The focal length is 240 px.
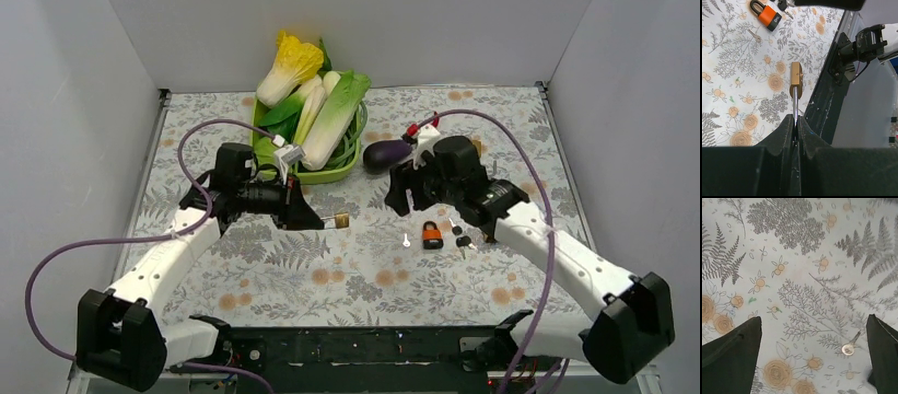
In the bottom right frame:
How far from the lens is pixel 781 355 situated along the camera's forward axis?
331 millimetres

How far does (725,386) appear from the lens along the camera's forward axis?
93 millimetres

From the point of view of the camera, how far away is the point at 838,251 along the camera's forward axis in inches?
12.42

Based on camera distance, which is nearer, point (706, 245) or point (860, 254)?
point (860, 254)

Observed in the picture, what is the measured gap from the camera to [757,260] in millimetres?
346

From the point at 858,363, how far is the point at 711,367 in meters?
0.25

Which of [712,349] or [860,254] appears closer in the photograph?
[712,349]

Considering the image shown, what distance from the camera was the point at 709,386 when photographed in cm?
8.0

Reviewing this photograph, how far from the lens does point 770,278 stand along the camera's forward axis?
13.37 inches

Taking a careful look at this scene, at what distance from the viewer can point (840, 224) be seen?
1.038ft

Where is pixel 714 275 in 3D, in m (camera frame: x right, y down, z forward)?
(-0.125, -0.030, 0.363)

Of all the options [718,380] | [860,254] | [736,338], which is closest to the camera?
[718,380]

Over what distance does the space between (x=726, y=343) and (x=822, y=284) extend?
22.8 cm

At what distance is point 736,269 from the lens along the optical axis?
1.162 feet

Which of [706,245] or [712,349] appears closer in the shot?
[712,349]

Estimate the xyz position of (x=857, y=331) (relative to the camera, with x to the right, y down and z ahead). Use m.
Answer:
(0.074, 0.045, 0.305)

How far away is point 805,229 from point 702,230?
0.526 ft

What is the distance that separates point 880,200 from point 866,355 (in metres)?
0.20

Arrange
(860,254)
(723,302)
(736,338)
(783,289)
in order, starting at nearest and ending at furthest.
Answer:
1. (736,338)
2. (860,254)
3. (783,289)
4. (723,302)

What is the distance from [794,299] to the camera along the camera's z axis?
1.080ft

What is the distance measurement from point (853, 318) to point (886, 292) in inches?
2.07

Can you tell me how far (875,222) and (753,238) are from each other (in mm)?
171

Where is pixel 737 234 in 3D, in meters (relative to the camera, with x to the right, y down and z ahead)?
(-0.090, -0.090, 0.356)
